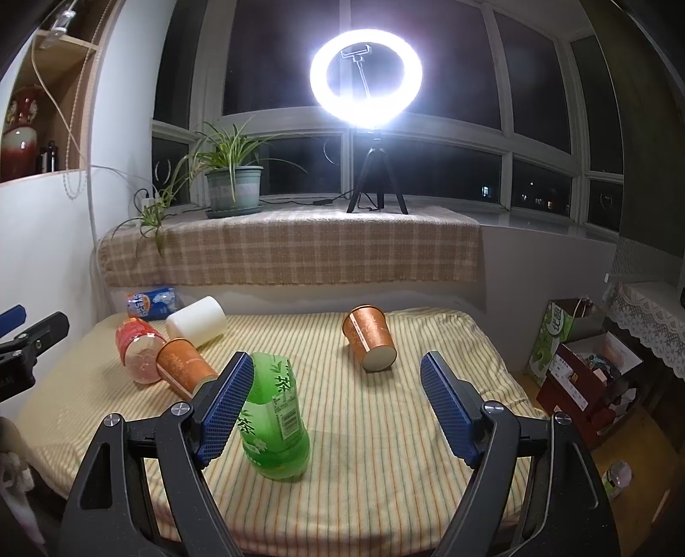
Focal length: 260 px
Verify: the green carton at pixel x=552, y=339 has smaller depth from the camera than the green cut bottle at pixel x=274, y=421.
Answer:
no
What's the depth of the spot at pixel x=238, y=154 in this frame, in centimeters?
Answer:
around 52.3cm
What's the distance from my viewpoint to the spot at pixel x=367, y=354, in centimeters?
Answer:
around 33.8cm
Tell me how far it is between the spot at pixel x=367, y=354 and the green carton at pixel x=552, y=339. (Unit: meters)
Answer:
around 0.583m
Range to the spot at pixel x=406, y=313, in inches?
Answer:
around 19.5in
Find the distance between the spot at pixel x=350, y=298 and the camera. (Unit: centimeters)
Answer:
around 53.2cm
